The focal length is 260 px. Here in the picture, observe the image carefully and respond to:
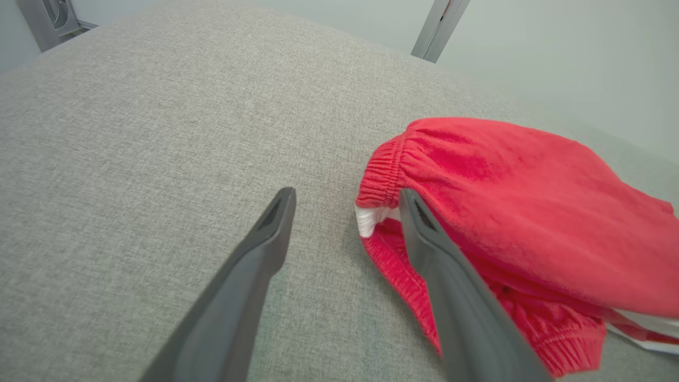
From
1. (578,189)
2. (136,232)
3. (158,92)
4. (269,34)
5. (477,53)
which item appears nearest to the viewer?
(136,232)

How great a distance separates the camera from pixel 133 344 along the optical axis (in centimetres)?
10.4

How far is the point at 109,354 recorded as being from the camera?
0.100 m

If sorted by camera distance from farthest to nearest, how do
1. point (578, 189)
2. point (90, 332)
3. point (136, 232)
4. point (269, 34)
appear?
1. point (269, 34)
2. point (578, 189)
3. point (136, 232)
4. point (90, 332)

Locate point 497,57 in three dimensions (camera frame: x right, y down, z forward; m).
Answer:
(0.401, -0.317, 0.649)

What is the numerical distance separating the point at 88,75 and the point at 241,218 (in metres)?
0.176

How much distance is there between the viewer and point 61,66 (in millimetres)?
192

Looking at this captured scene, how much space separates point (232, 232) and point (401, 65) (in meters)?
0.289

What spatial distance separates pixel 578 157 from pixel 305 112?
0.677 ft

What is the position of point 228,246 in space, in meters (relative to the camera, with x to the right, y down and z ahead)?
(-0.058, 0.034, 0.133)

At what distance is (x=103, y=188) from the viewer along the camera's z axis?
134 mm

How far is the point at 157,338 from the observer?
107 mm

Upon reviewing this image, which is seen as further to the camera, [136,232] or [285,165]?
[285,165]

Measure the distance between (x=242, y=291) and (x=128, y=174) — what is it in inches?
4.93

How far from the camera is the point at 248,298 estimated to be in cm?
6.7

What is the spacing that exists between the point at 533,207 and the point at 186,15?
377 mm

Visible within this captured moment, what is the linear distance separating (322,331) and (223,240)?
68 mm

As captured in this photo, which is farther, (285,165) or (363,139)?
(363,139)

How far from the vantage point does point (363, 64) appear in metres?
0.296

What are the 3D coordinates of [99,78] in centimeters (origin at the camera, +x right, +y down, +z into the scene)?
(-18.1, -7.7, 18.6)

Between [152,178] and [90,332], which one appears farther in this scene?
[152,178]

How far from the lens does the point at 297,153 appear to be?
0.181 m

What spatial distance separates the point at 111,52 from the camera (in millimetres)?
212
